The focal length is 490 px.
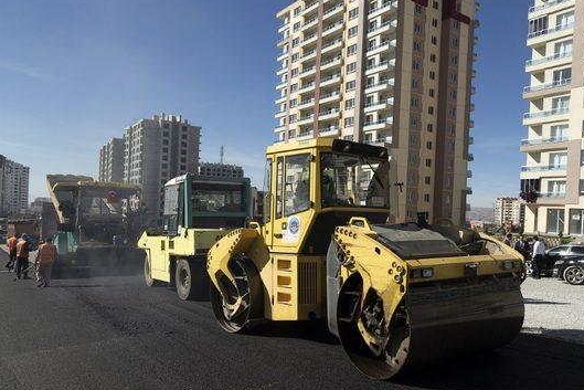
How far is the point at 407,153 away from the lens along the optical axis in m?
62.0

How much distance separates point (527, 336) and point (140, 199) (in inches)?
590

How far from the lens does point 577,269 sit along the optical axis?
49.7ft

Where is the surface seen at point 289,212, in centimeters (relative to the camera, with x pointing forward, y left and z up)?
(685, 3, -25)

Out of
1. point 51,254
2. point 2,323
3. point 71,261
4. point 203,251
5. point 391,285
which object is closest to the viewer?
point 391,285

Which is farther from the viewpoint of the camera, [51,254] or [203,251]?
[51,254]

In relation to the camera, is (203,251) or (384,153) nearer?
(384,153)

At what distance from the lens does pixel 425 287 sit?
498 centimetres

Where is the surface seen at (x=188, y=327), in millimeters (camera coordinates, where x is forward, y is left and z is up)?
(7948, 1663, -2132)

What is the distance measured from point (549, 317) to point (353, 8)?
62782 mm

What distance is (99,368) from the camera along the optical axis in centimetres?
582

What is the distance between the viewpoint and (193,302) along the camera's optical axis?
34.4 feet

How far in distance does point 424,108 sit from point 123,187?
51872 millimetres

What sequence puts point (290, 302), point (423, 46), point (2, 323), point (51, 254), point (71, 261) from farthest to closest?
point (423, 46), point (71, 261), point (51, 254), point (2, 323), point (290, 302)

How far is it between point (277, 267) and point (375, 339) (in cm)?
189

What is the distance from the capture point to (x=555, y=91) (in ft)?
149

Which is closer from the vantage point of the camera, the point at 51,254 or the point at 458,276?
the point at 458,276

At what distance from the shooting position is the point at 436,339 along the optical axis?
497 centimetres

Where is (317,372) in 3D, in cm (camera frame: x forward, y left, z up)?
(561, -29, -205)

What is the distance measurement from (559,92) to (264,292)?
154ft

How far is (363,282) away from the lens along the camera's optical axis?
535cm

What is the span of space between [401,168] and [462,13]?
2411cm

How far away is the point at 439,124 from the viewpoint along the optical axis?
64856mm
